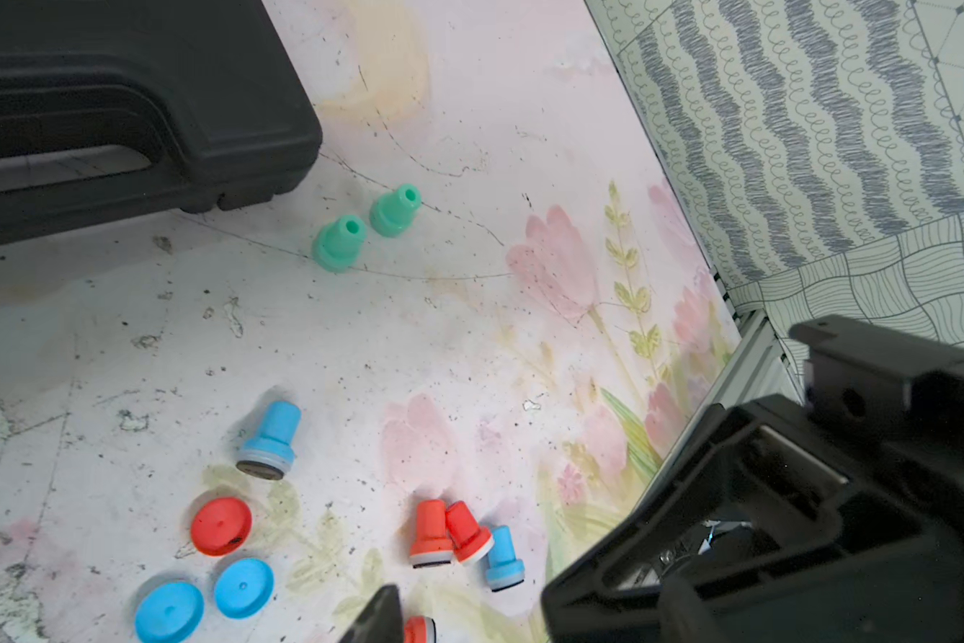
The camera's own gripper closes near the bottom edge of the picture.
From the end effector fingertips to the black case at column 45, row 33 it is 274mm.
